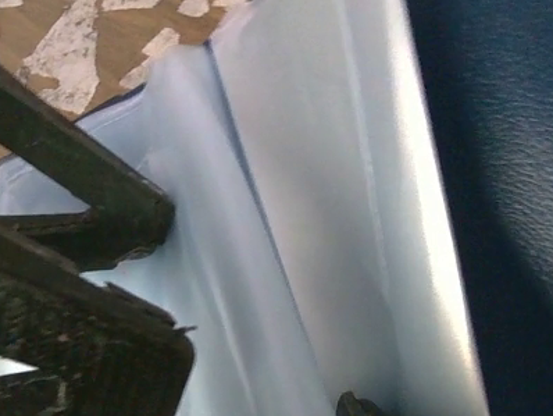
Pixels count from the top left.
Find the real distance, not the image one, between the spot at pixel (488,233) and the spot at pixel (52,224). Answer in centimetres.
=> Roughly 8.0 cm in a straight line.
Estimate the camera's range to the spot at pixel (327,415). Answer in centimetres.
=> Around 8.9 cm.
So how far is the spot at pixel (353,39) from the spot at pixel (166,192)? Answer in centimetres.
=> I'd say 4.6 cm.
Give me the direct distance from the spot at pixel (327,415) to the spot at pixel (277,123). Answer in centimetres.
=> ~5.3 cm
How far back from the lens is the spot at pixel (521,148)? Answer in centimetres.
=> It's about 9.3 cm away.
